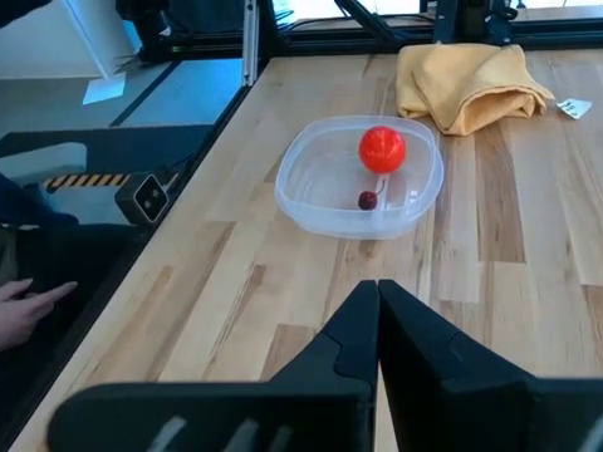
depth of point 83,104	262.6 cm
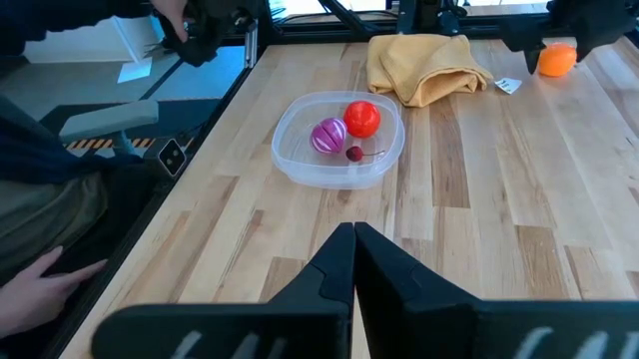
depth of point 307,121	54.3 cm
